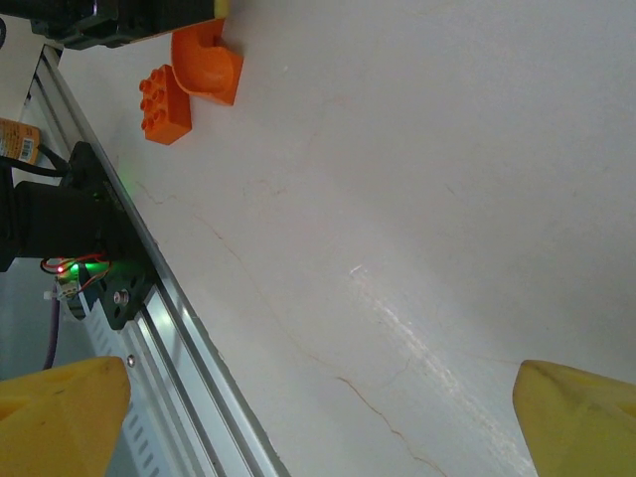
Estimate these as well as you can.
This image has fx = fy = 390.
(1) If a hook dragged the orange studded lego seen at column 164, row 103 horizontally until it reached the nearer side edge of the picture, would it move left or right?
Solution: Left.
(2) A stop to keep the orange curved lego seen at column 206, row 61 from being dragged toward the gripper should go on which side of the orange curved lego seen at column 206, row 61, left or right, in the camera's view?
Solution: Right.
